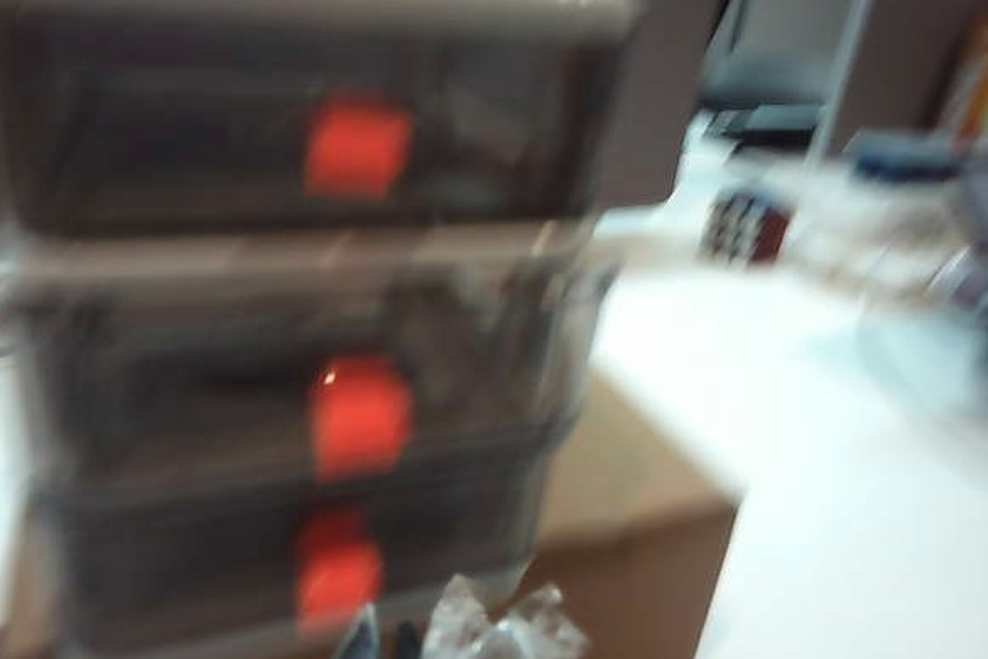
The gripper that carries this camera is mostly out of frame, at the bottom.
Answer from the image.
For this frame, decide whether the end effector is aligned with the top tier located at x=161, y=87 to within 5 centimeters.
No
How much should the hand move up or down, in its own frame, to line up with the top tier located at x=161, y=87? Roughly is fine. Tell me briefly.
It's 5 centimeters up.
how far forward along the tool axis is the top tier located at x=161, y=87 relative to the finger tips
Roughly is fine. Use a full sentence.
Along where the gripper points, the separation between its tips and the top tier located at x=161, y=87 is 8 centimeters.
